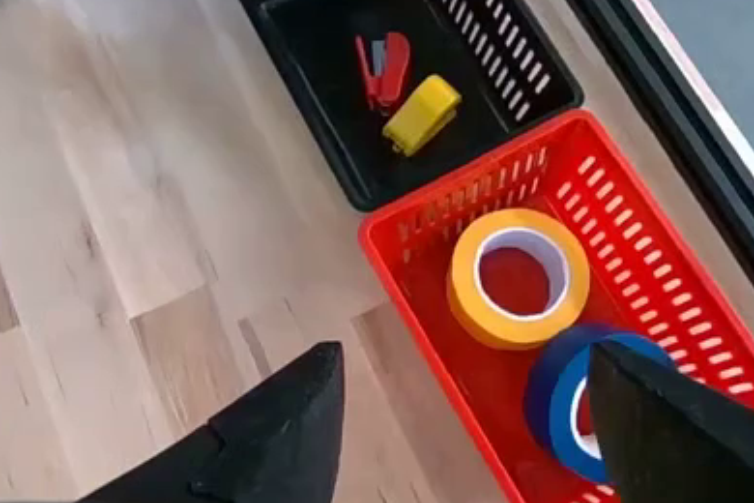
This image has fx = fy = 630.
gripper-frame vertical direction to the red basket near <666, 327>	down
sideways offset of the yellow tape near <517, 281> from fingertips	right 0.039m
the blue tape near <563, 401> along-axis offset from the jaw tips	0.113m
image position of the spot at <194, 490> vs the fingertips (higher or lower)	lower
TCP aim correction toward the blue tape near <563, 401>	right 0.048m, then down 0.083m
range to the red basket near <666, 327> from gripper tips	0.198m
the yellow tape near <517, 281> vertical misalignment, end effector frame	down 0.059m
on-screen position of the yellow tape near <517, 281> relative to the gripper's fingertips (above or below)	above
